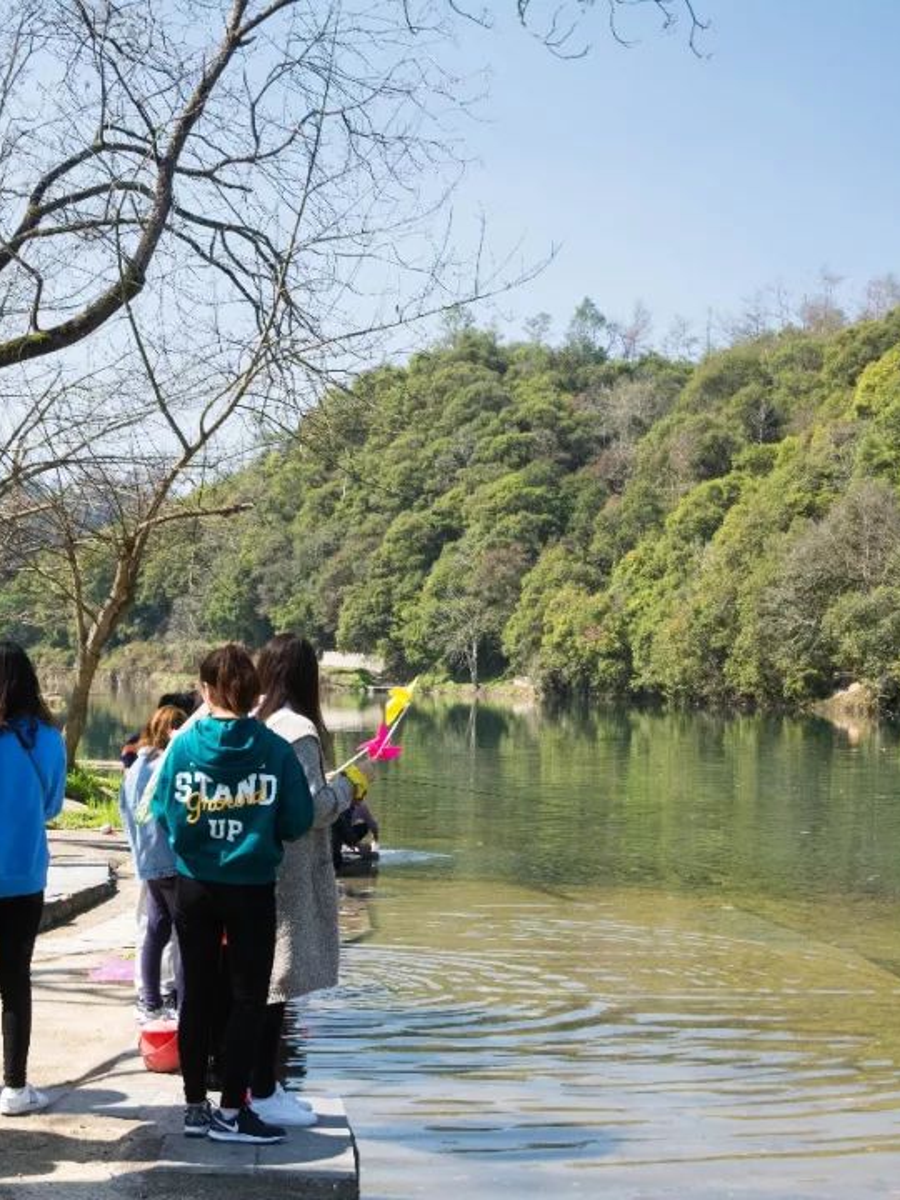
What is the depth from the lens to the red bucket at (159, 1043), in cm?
677.3
